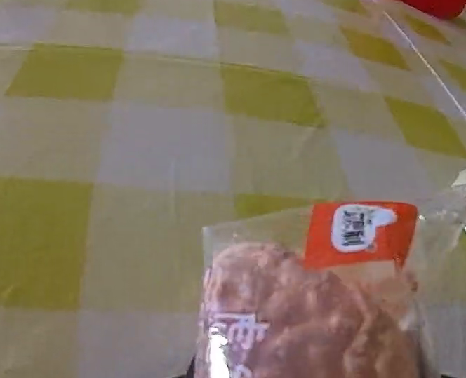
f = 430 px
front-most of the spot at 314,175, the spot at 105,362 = the spot at 105,362
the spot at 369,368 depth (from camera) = 8.1 centimeters
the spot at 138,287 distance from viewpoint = 14.0 centimeters
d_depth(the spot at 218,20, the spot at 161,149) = 11.6 centimeters
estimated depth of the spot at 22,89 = 20.1 centimeters
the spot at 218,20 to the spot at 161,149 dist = 15.9 centimeters
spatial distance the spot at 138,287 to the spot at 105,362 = 2.9 centimeters
